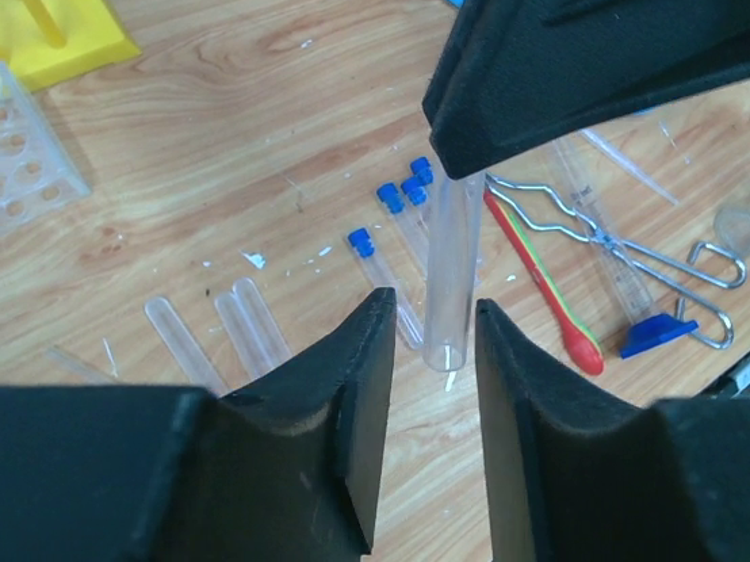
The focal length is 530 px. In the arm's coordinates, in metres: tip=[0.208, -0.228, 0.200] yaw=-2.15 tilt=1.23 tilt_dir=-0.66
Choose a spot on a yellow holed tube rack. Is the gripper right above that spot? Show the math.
Yellow holed tube rack: pixel (58, 30)
Where the gripper would land: (433, 307)
Error right in the picture ~ -0.196 m
Error up in the picture ~ 0.181 m
Picture right, in the arm's axes = (cos(yaw), sin(yaw)) = (cos(-2.15), sin(-2.15)) = (-0.547, -0.837)
Picture up, in the arm's axes = (-sin(yaw), cos(yaw)) = (0.837, -0.547)
Move = error right * picture right + error up * picture up = -0.196 * (-0.547, -0.837) + 0.181 * (0.837, -0.547) = (0.259, 0.065) m
New position = tip + move = (0.208, -0.228) + (0.259, 0.065) = (0.467, -0.163) m
Distance to move = sqrt(0.259**2 + 0.065**2) = 0.267 m
Lined up (within 0.02 m)? 0.267 >= 0.02, so no
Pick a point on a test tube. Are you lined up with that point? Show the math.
Test tube: pixel (456, 206)
Where the gripper would land: (433, 307)
Error right in the picture ~ 0.001 m
Error up in the picture ~ 0.022 m
Picture right, in the arm's axes = (cos(yaw), sin(yaw)) = (cos(-2.15), sin(-2.15)) = (-0.547, -0.837)
Picture up, in the arm's axes = (-sin(yaw), cos(yaw)) = (0.837, -0.547)
Move = error right * picture right + error up * picture up = 0.001 * (-0.547, -0.837) + 0.022 * (0.837, -0.547) = (0.018, -0.013) m
New position = tip + move = (0.208, -0.228) + (0.018, -0.013) = (0.226, -0.241) m
Distance to move = sqrt(0.018**2 + (-0.013)**2) = 0.022 m
Lined up (within 0.02 m)? 0.022 >= 0.02, so no
